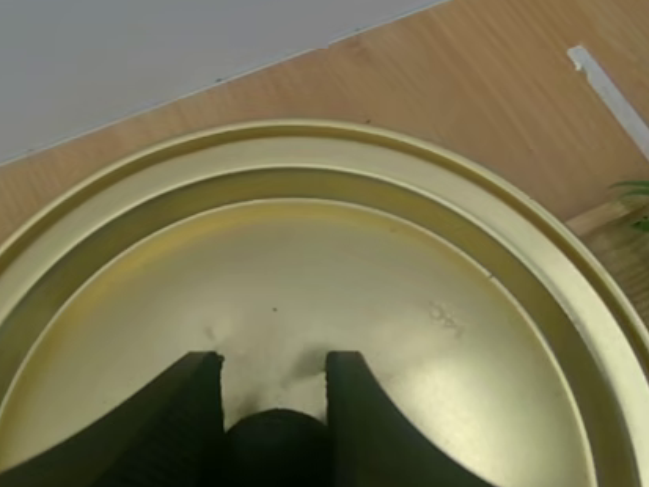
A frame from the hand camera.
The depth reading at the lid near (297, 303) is 14 centimeters.
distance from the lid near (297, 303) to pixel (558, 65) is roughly 26 centimeters
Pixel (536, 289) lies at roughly 14 centimeters from the camera.
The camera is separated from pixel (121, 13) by 25 centimeters.
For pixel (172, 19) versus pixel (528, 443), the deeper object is pixel (172, 19).
